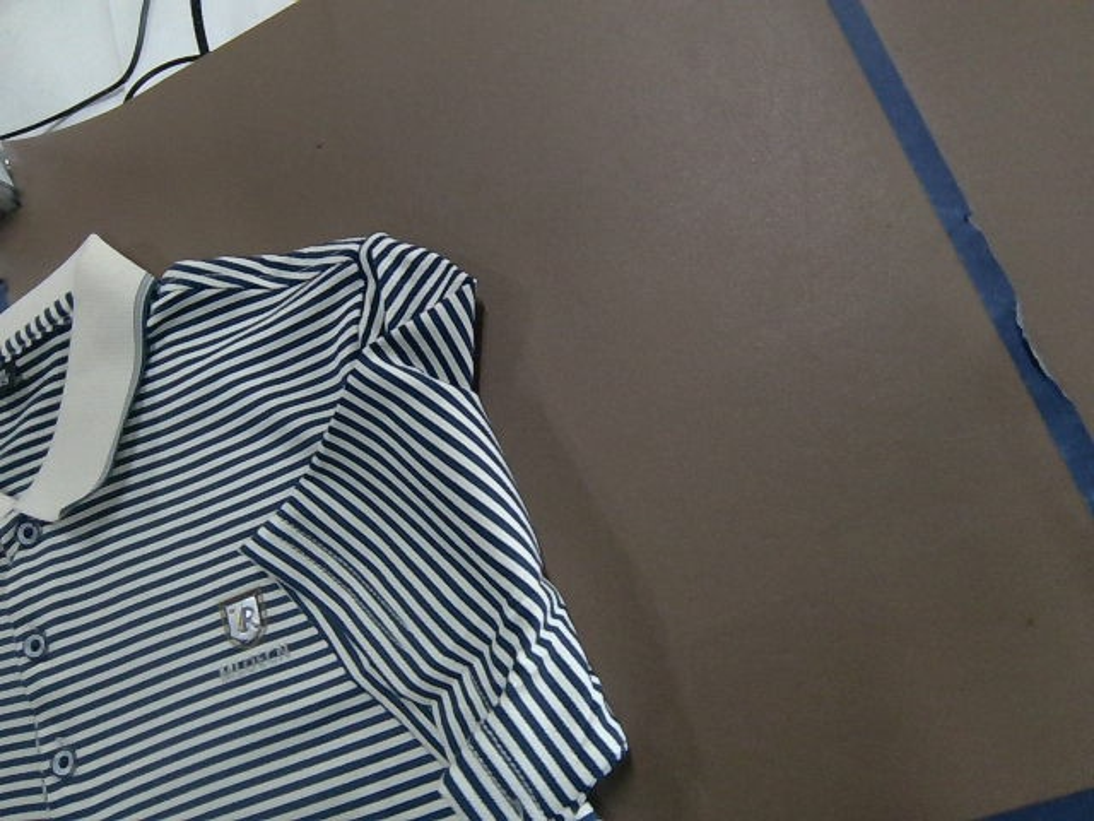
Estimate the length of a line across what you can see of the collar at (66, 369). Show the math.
Real size ≈ 12.8 cm
Opposite edges: (47, 520), (84, 241)
Size in pixels = sqrt((84 - 47)^2 + (520 - 241)^2) = 281 px
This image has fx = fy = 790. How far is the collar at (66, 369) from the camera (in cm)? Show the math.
Depth = focal length * real size / size in pixels = 790 * 12.8 / 281 = 36.0 cm
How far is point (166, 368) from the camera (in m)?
0.345
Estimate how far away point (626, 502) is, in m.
0.281
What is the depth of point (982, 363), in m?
0.255
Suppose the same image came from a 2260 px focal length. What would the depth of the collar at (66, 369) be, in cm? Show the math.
Depth = focal length * real size / size in pixels = 2260 * 12.8 / 281 = 102.9 cm
